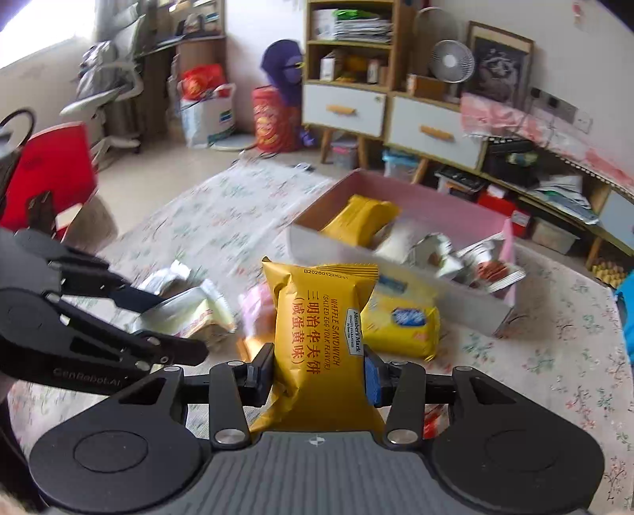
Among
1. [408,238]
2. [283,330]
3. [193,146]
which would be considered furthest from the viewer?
[193,146]

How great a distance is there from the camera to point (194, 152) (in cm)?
150.3

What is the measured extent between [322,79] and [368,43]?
0.891 ft

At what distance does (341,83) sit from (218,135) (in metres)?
0.873

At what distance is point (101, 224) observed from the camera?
1.471 ft

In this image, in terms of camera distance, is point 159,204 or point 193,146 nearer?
point 159,204

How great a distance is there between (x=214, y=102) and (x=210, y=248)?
144.5 centimetres

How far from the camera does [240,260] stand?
13.48 inches

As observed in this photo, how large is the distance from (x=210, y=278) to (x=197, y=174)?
119.5 cm

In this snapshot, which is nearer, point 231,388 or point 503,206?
point 231,388

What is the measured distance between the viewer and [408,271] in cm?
27.3

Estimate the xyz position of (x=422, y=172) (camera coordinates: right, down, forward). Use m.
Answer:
(0.425, -0.437, 1.092)

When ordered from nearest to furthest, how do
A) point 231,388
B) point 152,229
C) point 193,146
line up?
point 231,388 < point 152,229 < point 193,146

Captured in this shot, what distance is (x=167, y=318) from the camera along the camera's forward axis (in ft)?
0.613

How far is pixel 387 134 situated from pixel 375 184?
75.6cm

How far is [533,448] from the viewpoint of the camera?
42 mm

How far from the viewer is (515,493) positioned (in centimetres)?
3.2

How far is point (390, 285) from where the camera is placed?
29.2cm

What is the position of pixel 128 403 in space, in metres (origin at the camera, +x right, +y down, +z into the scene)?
(-0.054, 0.035, 0.066)

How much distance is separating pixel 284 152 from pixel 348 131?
423mm

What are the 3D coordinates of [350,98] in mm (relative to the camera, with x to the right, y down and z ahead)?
(125, -721, 1002)

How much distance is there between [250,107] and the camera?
1521 millimetres

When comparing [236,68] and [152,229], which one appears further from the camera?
[236,68]
